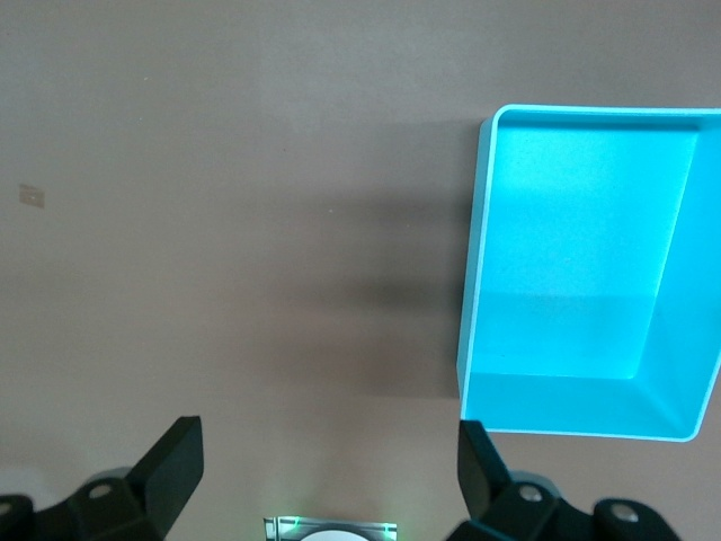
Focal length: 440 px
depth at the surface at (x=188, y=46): 0.444 m
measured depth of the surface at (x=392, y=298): 0.519 m
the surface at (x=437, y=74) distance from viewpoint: 0.437 m
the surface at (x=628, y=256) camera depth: 0.482 m
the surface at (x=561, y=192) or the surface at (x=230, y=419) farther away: the surface at (x=230, y=419)
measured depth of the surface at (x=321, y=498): 0.629 m
